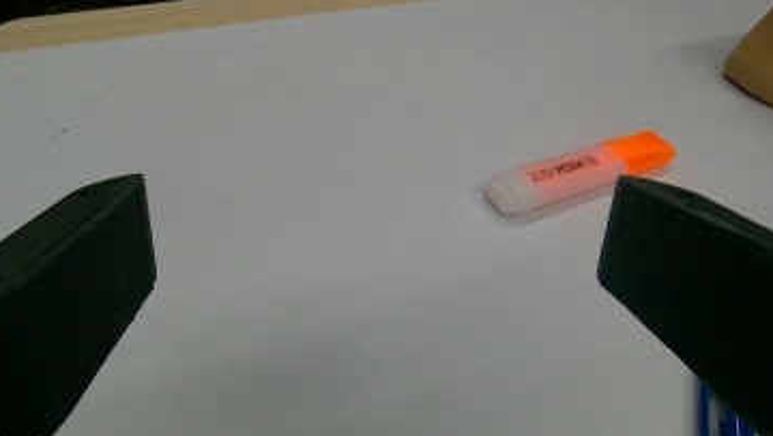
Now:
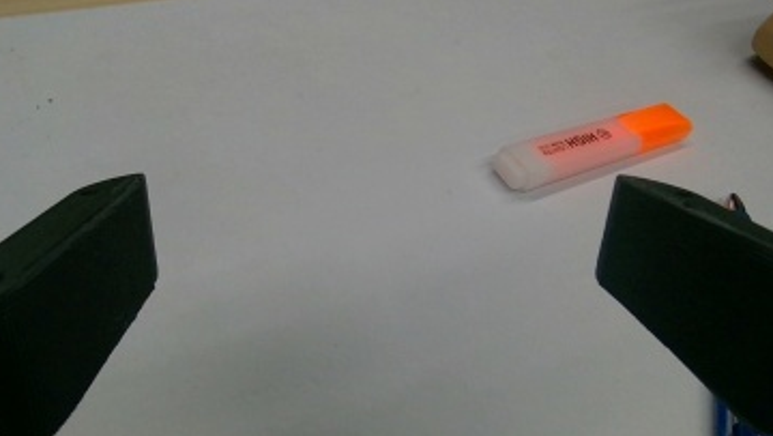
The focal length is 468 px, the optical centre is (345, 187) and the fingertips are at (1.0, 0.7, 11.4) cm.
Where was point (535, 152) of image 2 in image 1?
[525, 178]
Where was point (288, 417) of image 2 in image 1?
[287, 434]
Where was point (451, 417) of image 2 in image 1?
[447, 434]
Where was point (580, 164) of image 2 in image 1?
[569, 189]
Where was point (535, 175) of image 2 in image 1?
[526, 200]
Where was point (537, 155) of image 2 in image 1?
[528, 181]
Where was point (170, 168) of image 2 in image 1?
[177, 195]
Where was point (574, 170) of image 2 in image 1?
[563, 195]
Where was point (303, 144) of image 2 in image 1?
[304, 172]
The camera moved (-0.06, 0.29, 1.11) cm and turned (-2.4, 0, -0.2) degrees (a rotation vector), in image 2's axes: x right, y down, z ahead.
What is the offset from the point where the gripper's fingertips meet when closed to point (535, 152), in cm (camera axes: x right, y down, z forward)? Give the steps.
Match in image 1: (525, 178)
Lens distortion: small
Without the rotation = (525, 178) rotated by (2.4, 0, 0.2) degrees = (525, 159)
Parallax in x = 525 - 535 = -10 px
Pixels from centre = 525 - 345 = 180 px
Depth = (focal length · move right - pixels from centre · move ahead) / parallax = (468 · (-0.06) - 180 · 1.11) / (-10) = (-28.08 - 199.8) / (-10) = -227.88 / (-10) = 22.8 cm
Right of the camera = (x - centre x) · depth / focal length = (535 - 345) · 22.8 / 468 = 9.3 cm
Down from the camera = (y - centre y) · depth / focal length = (152 - 187) · 22.8 / 468 = -1.7 cm
From the fingertips = (right, down, depth) - fingertips = (9.3, -1.7, 22.8) - (1.0, 0.7, 11.4) = (8.3, -2.4, 11.4) cm
Would the fingertips close on that exact spot? no
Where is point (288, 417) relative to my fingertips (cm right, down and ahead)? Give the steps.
Match in image 1: (287, 434)
Lens distortion: small
Without the rotation = (287, 434) rotated by (2.4, 0, 0.2) degrees = (287, 409)
Parallax in y = 409 - 417 = -8 px, too small to triangulate
Depth by eye ≈ 15.8 cm
Right of the camera = (x - centre x) · depth / focal length = (288 - 345) · 15.8 / 468 = -1.9 cm
Down from the camera = (y - centre y) · depth / focal length = (417 - 187) · 15.8 / 468 = 7.8 cm
From the fingertips = (right, down, depth) - fingertips = (-1.9, 7.8, 15.8) - (1.0, 0.7, 11.4) = (-2.9, 7.1, 4.4) cm
Would the fingertips close on that exact spot? no
